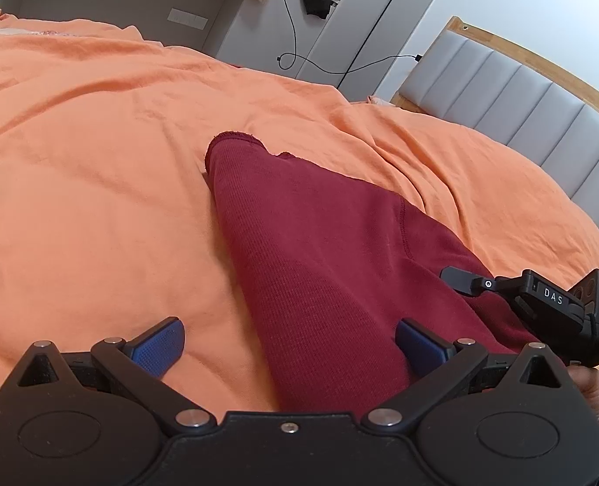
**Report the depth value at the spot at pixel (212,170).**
21.8 centimeters.

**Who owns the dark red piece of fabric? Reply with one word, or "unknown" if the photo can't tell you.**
Unknown

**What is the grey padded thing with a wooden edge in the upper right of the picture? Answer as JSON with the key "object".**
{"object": "headboard"}

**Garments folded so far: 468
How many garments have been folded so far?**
So far, 468 garments have been folded.

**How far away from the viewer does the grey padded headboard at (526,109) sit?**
93.0 centimeters.

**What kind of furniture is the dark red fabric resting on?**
It is lying on a bed.

